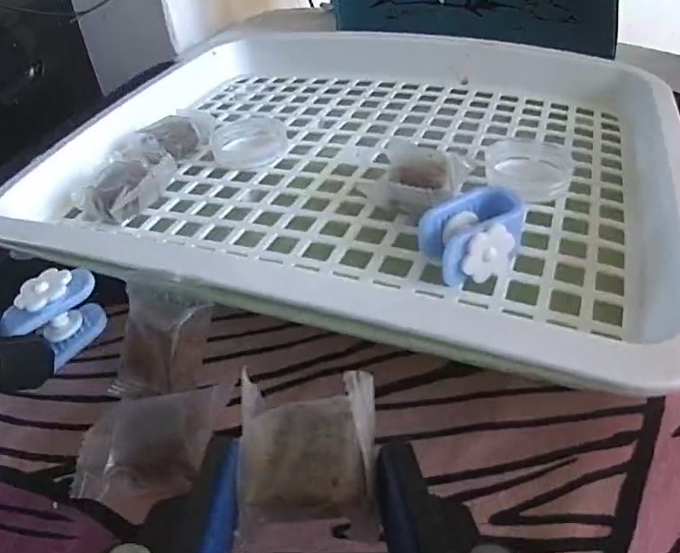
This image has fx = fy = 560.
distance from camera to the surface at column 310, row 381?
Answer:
about 18 cm
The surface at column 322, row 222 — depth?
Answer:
about 23 cm
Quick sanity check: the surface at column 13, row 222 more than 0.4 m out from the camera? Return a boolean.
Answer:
false
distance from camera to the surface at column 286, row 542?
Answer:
about 14 cm
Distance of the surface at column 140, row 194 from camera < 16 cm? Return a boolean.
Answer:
false
